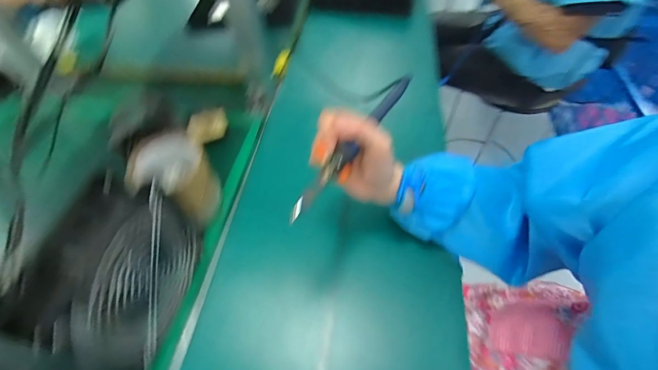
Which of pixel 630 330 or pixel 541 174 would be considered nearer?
pixel 630 330

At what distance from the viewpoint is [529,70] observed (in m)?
0.835

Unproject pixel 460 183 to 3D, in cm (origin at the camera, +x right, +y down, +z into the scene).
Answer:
(14.7, -0.2, 36.2)

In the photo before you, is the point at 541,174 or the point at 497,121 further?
the point at 497,121

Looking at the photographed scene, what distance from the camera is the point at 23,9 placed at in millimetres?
781

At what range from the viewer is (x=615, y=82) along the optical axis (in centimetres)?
113.8

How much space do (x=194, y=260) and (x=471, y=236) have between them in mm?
321

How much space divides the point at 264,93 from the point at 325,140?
0.929 feet

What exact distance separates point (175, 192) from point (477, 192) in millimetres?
342

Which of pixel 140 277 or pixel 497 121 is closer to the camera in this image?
pixel 140 277

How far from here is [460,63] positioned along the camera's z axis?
0.957 meters

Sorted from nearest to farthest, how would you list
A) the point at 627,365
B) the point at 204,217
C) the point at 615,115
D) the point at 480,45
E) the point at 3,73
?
the point at 627,365, the point at 204,217, the point at 3,73, the point at 480,45, the point at 615,115

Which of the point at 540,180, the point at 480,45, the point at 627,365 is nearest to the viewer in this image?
the point at 627,365

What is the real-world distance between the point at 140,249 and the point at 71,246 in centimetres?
5.3

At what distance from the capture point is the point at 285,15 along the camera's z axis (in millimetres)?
758

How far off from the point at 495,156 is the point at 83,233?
151.0cm

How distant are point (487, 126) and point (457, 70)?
1.614 feet

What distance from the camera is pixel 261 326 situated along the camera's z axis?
710 millimetres

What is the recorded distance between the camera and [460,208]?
367 mm

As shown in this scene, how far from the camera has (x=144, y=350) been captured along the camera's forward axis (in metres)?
0.289

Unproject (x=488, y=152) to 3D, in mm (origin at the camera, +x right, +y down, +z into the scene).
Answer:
(703, -144, 1431)

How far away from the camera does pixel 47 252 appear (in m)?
0.220

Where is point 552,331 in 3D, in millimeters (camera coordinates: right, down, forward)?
(266, 174, 388)
